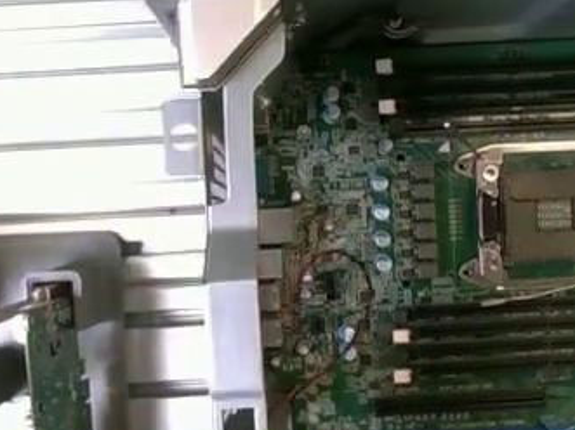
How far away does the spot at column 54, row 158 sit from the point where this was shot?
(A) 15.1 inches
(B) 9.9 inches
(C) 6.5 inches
(A) 15.1 inches
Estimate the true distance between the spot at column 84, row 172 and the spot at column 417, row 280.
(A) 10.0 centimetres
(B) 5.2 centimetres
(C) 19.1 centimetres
(C) 19.1 centimetres
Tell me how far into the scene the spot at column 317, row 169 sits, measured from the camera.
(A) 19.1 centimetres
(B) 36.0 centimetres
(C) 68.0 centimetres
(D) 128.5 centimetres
(B) 36.0 centimetres
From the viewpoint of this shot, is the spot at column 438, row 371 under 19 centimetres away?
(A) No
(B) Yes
(A) No
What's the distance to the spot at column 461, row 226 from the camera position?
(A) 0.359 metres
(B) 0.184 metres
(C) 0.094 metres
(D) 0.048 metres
(A) 0.359 metres
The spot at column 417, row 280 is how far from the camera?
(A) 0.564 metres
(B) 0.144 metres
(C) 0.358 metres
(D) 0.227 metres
(C) 0.358 metres
